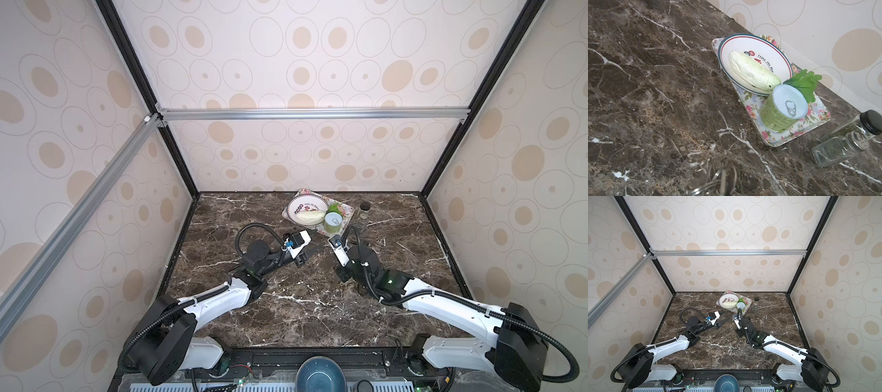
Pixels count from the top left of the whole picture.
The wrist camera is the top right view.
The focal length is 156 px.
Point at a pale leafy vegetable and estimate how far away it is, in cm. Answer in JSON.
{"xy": [751, 75], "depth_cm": 33.8}
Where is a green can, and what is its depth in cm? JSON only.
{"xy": [783, 109], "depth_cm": 28.6}
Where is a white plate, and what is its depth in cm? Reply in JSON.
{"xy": [744, 42], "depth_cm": 42.8}
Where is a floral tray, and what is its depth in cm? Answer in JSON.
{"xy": [791, 136], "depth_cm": 33.6}
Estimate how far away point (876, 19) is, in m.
0.357
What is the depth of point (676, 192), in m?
0.235
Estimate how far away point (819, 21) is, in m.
0.417
